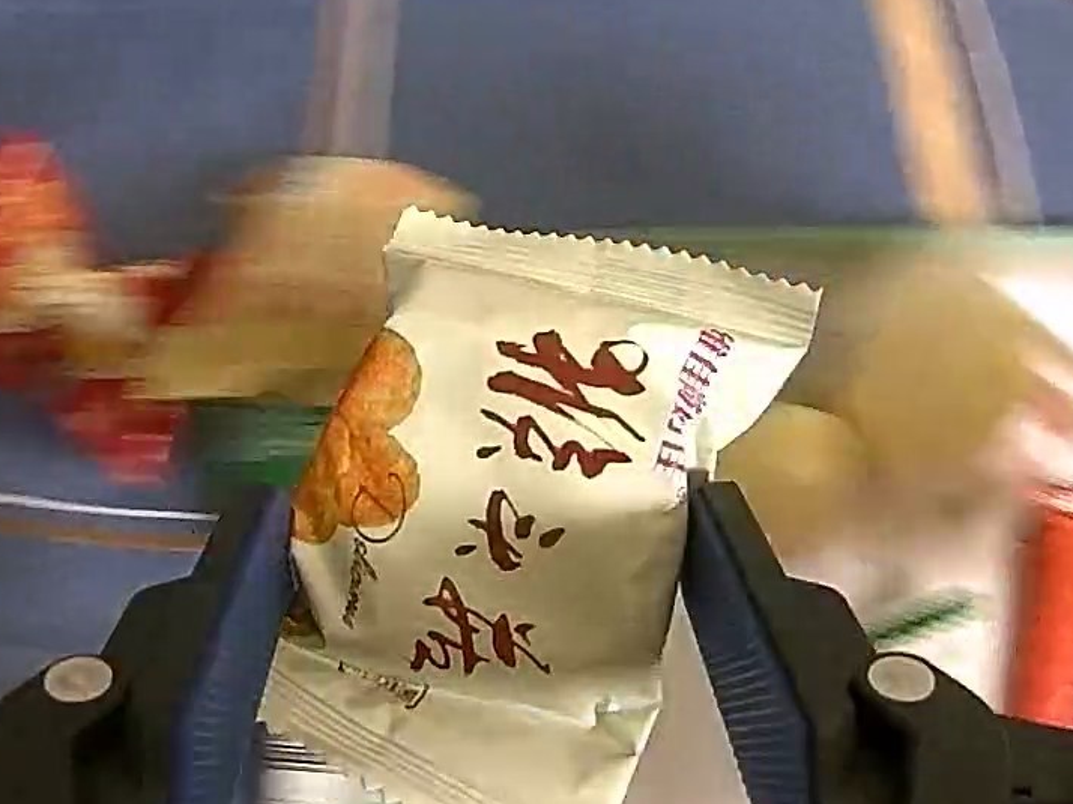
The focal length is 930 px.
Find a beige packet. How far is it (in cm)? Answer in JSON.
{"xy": [486, 507], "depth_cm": 11.1}
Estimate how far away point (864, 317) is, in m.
0.23
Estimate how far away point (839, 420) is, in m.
0.22
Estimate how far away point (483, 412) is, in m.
0.12
